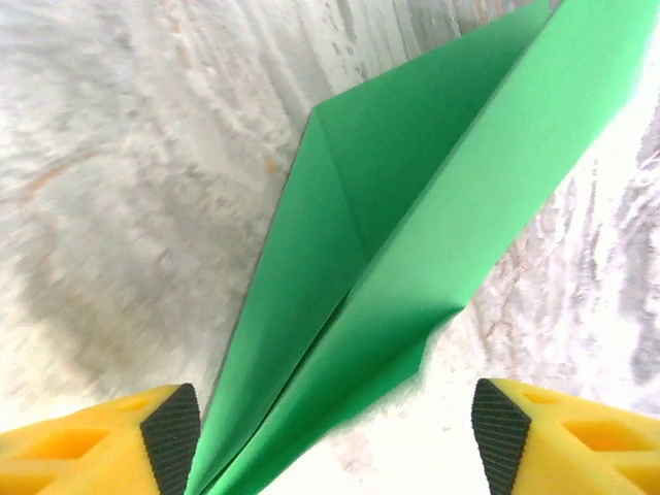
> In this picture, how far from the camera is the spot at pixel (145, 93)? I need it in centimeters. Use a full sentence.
From the lens, the spot at pixel (145, 93) is about 8.4 centimeters away.
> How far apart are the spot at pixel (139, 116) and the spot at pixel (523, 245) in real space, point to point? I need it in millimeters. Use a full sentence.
A string stretched from the spot at pixel (139, 116) to the spot at pixel (523, 245) would measure 160 millimeters.
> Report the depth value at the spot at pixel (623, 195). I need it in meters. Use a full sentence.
The spot at pixel (623, 195) lies at roughly 0.216 meters from the camera.
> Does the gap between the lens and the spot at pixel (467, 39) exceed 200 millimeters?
nope
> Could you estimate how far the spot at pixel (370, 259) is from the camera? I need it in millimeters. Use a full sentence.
Relative to the camera, the spot at pixel (370, 259) sits at a depth of 130 millimeters.
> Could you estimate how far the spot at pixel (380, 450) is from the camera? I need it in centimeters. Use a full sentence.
The depth of the spot at pixel (380, 450) is 17.1 centimeters.
